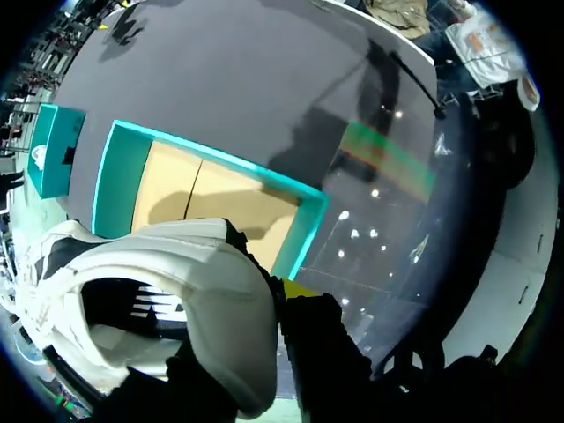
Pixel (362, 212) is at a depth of three hundred seventy-three millimetres.
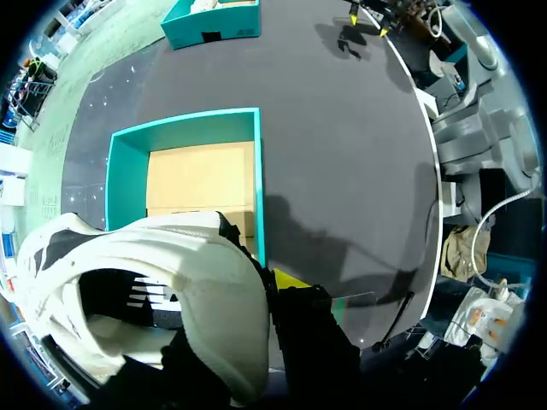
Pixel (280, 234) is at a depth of three hundred ninety-three millimetres.
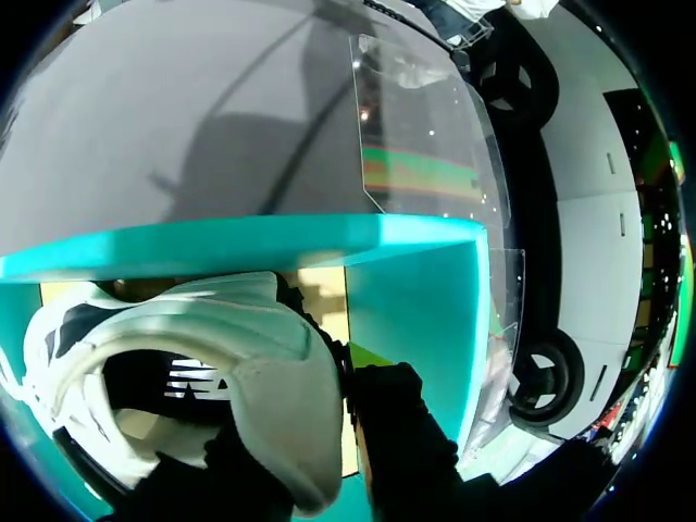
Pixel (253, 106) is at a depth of one hundred seventy-three millimetres.
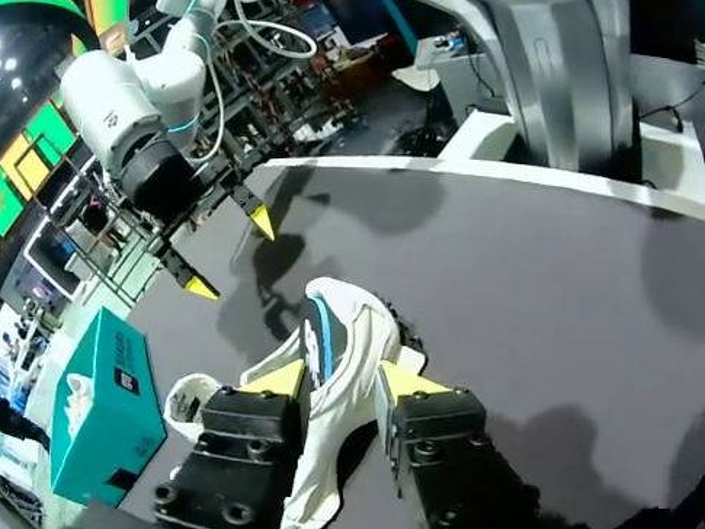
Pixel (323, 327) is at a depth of two hundred twenty-eight millimetres.
